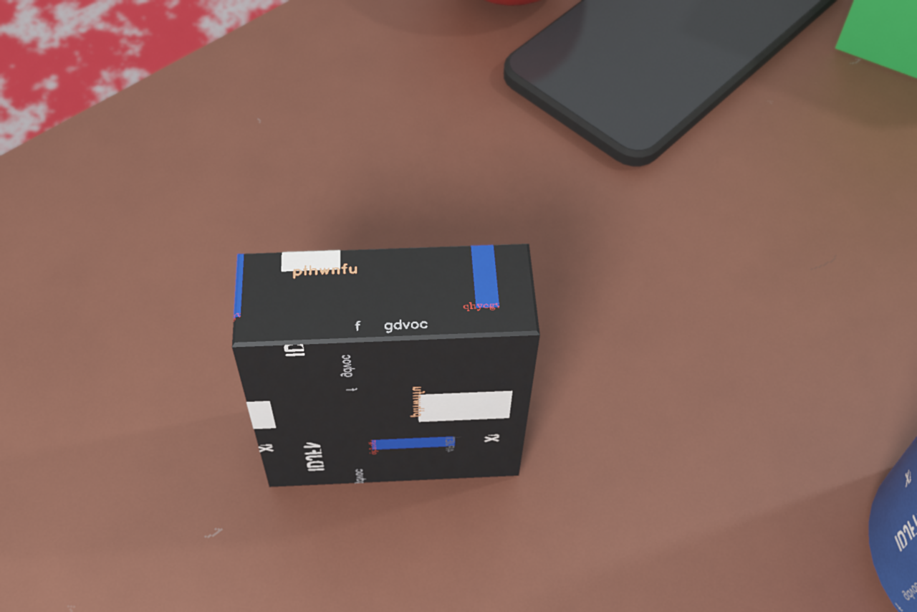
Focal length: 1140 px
(1) Say the depth of the box seen at (387, 361).
Solution: about 28.4cm
(2) What depth would a depth sensor at the camera report for the spot at (446, 3)?
Solution: about 46.1cm
(3) What's the range from the camera to the spot at (761, 241)?
Solution: about 39.6cm
(4) Work out how far the spot at (604, 148) is from the camera's viewpoint.
Solution: about 41.4cm
